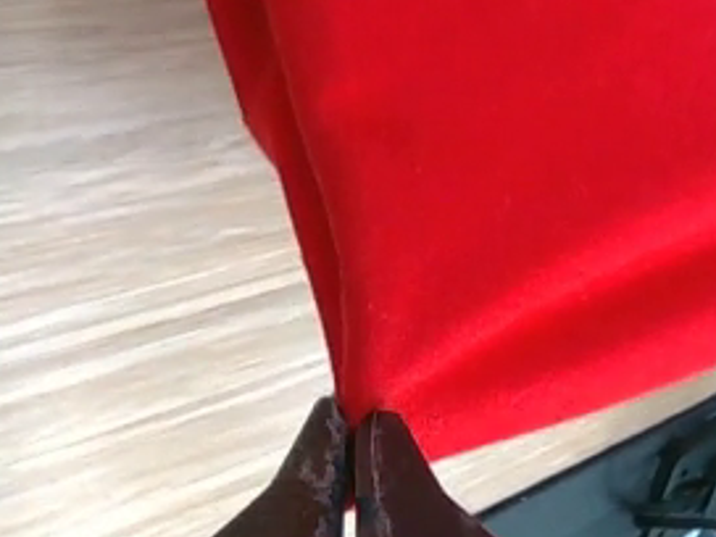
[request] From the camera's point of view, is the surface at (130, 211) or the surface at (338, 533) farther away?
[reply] The surface at (130, 211)
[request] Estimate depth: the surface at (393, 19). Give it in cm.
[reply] Roughly 19.1 centimeters
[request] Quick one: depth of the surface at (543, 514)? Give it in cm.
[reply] Roughly 41.7 centimeters
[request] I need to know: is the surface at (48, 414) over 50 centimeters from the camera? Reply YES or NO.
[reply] NO
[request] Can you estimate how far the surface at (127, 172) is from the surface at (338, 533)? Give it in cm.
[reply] Roughly 13.4 centimeters
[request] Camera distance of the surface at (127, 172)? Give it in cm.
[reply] Roughly 21.7 centimeters
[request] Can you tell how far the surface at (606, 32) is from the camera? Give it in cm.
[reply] Roughly 21.2 centimeters
